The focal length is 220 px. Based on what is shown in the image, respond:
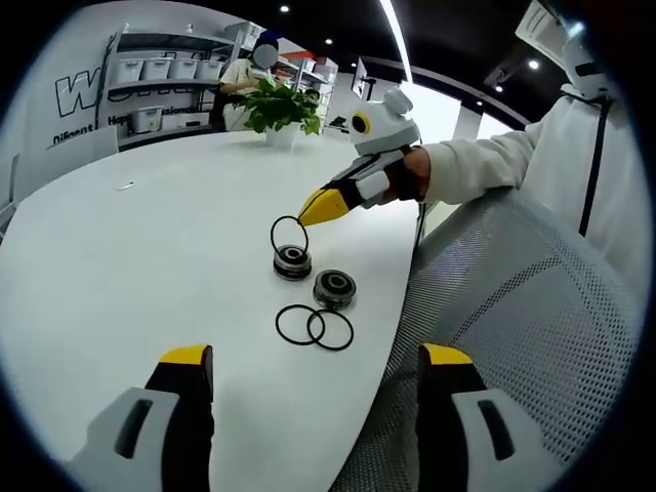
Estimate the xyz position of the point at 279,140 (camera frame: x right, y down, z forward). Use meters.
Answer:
(-0.188, -0.460, 0.817)

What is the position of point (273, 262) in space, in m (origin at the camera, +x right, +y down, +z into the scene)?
(-0.059, 0.015, 0.247)

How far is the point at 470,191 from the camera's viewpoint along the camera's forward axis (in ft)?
0.808

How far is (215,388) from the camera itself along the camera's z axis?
11.9 cm

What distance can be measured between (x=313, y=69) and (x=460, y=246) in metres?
4.691

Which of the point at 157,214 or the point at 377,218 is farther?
the point at 377,218

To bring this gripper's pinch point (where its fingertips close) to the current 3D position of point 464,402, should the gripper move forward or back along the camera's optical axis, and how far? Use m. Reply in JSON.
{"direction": "back", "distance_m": 0.066}

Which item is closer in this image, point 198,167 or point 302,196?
point 302,196

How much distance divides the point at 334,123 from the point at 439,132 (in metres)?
3.560

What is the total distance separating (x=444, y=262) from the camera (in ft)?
0.930

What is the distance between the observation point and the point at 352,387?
0.473 feet

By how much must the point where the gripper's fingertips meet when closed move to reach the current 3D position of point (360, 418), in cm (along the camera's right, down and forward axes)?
(2.3, 6.6, 0.7)

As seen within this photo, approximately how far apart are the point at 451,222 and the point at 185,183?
1.726ft

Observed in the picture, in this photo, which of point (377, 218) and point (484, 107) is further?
point (484, 107)

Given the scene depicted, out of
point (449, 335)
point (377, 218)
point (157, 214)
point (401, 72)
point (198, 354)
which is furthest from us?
point (401, 72)

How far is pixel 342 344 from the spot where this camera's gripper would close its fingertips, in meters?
0.067

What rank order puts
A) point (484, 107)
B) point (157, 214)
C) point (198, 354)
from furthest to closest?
point (484, 107) → point (157, 214) → point (198, 354)

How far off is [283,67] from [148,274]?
3880 mm

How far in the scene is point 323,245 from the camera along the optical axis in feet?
0.980

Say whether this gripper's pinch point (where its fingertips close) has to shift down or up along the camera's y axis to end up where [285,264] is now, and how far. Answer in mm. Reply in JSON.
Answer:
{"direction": "up", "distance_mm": 43}

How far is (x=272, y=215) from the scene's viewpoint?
33.8 centimetres

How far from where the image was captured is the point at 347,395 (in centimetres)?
13.9

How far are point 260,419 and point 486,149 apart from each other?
0.407 meters

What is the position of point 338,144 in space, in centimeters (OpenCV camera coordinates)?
(10.0, -72.2, 135.0)

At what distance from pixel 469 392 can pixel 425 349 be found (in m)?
0.039

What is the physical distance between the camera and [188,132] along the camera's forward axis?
5.924 feet

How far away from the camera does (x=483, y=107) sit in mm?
3178
